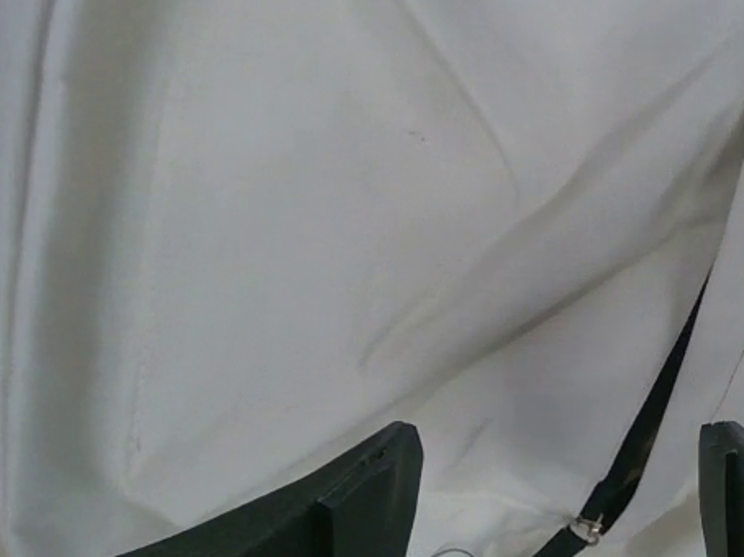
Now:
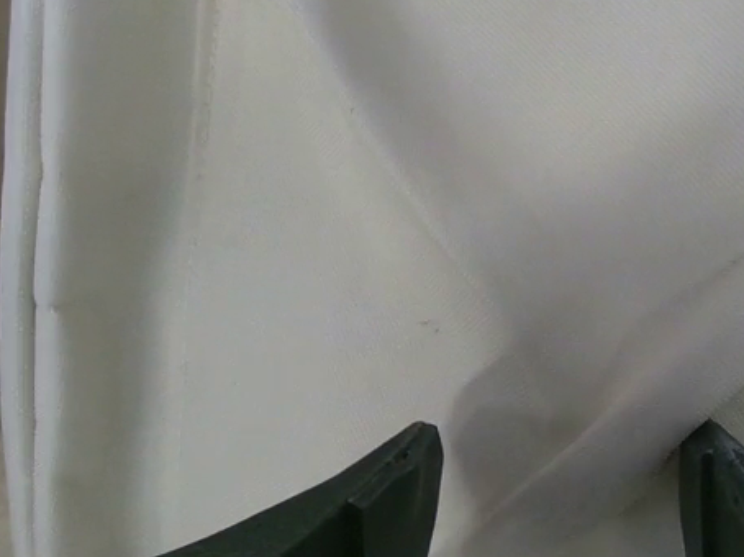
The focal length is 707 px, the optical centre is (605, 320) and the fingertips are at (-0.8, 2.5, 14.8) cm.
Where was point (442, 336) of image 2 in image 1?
[427, 145]
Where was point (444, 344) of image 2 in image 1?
[429, 154]
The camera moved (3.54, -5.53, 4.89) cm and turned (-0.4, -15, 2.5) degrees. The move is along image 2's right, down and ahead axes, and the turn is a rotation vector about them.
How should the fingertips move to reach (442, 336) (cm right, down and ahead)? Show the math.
Same point in image 1: (427, 145)
Lens distortion: small
Without the rotation = (427, 145) rotated by (0.4, 15, -2.5) degrees = (608, 149)
Parallax in y = 149 − 336 = -187 px
Pixels from centre = 149 − 320 = -171 px
Depth = (focal length × move down − pixels from centre × move ahead) / parallax = (707 × (-5.53) − (-171) × 4.89) / (-187) = (-3909.71 − (-836.19)) / (-187) = -3073.52 / (-187) = 16.4 cm
Right of the camera = (x − centre x) × depth / focal length = (442 − 605) × 16.4 / 707 = -3.8 cm
Down from the camera = (y − centre y) × depth / focal length = (336 − 320) × 16.4 / 707 = 0.4 cm
From the fingertips = (right, down, depth) − fingertips = (-3.8, 0.4, 16.4) − (-0.8, 2.5, 14.8) = (-3.0, -2.1, 1.6) cm
Between the fingers? no
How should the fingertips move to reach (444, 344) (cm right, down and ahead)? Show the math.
Same point in image 1: (429, 154)
Lens distortion: small
Without the rotation = (429, 154) rotated by (0.4, 15, -2.5) degrees = (611, 158)
Parallax in y = 158 − 344 = -186 px
Pixels from centre = 158 − 320 = -162 px
Depth = (focal length × move down − pixels from centre × move ahead) / parallax = (707 × (-5.53) − (-162) × 4.89) / (-186) = (-3909.71 − (-792.18)) / (-186) = -3117.53 / (-186) = 16.8 cm
Right of the camera = (x − centre x) × depth / focal length = (444 − 605) × 16.8 / 707 = -3.8 cm
Down from the camera = (y − centre y) × depth / focal length = (344 − 320) × 16.8 / 707 = 0.6 cm
From the fingertips = (right, down, depth) − fingertips = (-3.8, 0.6, 16.8) − (-0.8, 2.5, 14.8) = (-3.0, -1.9, 2.0) cm
Between the fingers? no
